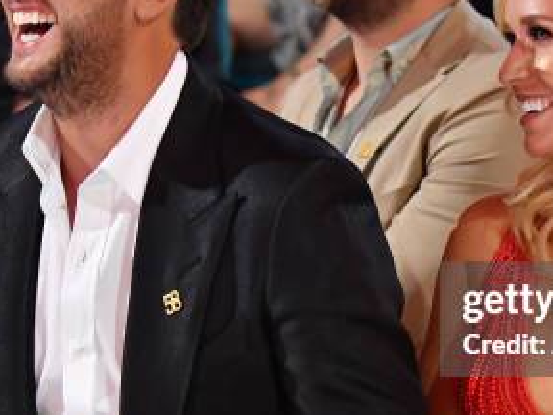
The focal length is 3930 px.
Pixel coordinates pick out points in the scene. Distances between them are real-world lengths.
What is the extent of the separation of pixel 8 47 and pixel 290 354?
473cm

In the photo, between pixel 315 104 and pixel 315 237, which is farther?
pixel 315 104

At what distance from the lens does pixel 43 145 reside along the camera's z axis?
4.97 m

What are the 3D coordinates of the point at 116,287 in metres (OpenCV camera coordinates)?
(-0.20, 0.10, 4.83)

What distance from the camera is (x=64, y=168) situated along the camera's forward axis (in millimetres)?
5028

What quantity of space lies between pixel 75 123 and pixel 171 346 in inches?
16.8

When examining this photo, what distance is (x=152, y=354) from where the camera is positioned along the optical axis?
468cm

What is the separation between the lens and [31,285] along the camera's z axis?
4.88m

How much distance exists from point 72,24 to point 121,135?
6.2 inches

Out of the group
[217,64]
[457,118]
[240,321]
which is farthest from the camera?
[217,64]

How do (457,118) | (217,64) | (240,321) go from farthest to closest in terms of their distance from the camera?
1. (217,64)
2. (457,118)
3. (240,321)

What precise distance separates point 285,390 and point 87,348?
0.86 ft

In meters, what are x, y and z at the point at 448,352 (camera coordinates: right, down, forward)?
(0.23, 0.19, 5.18)

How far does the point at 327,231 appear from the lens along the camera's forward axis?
15.4 feet

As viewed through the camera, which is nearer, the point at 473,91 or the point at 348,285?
the point at 348,285

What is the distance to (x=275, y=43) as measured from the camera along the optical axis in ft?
31.8

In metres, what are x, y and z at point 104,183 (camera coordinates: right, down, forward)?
(-0.21, -0.03, 4.86)

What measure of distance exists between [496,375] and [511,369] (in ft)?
0.07

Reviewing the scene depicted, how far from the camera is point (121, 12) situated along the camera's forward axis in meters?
4.94

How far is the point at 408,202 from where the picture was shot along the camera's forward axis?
6002 mm

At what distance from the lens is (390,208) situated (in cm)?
606

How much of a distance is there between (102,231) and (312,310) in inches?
14.1

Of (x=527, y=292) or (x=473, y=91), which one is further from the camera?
(x=473, y=91)
